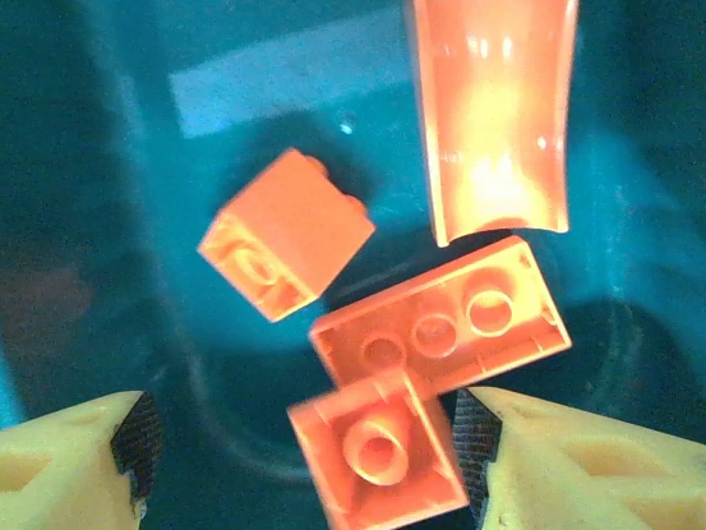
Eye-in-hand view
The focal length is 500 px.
(1) On the horizontal interval spanning the centers of the small orange plastic brick at <285, 236> and the orange lego at <492, 24>, which end, left or right, is the orange lego at <492, 24> at?
Solution: right
(2) Putting the small orange plastic brick at <285, 236> and the orange lego at <492, 24> in a lunchbox without changing their sideways order in the image, on which side does the orange lego at <492, 24> end up: left or right?
Solution: right
(3) If rows were numbered upward starting from the bottom edge, which of the small orange plastic brick at <285, 236> or the orange lego at <492, 24> would be in a higher-numbered row?
Solution: the orange lego
